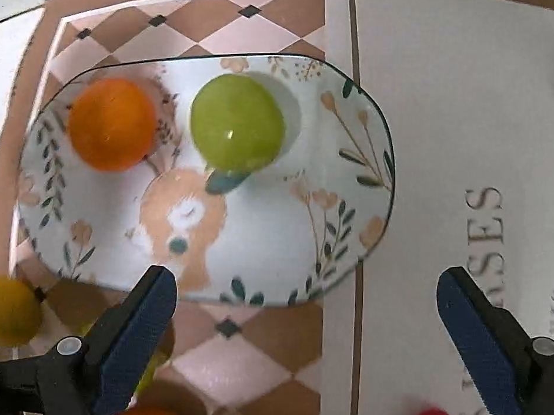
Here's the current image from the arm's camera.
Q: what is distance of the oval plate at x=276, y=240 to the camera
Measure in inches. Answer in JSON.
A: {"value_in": 8.7}
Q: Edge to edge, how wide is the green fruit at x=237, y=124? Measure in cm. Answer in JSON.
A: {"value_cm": 5.0}
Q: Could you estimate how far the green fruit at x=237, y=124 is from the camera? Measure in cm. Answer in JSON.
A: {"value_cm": 19.1}
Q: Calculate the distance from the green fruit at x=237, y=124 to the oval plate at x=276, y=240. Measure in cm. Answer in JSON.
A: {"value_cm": 7.6}
